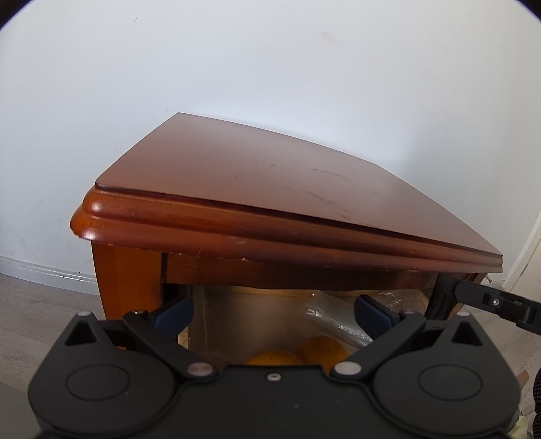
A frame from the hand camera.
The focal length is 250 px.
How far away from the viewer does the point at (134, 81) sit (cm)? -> 33.8 centimeters or so.
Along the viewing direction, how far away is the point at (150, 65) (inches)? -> Somewhere near 13.1 inches.
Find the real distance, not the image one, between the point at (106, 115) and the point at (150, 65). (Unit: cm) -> It's about 12.0 centimeters.
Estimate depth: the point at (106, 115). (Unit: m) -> Somewhere near 0.348 meters.
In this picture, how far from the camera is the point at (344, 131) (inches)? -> That's 18.5 inches.
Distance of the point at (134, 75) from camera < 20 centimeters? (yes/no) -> No
